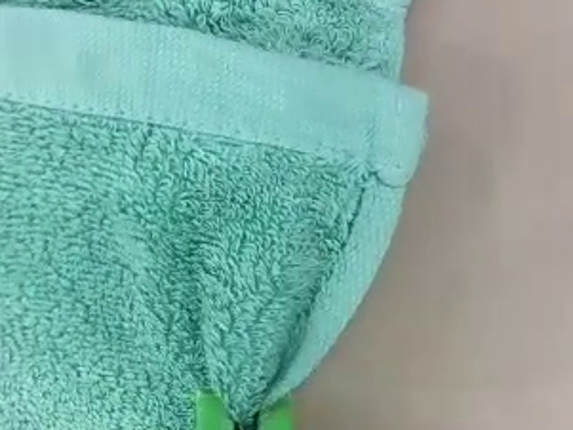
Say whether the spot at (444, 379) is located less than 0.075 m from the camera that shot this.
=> No
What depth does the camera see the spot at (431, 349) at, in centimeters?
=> 16.3 cm
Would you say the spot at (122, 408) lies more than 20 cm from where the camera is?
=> No
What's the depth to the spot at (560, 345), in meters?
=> 0.164 m
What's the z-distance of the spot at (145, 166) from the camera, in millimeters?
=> 128 mm
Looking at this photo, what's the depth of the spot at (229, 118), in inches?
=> 4.9 in
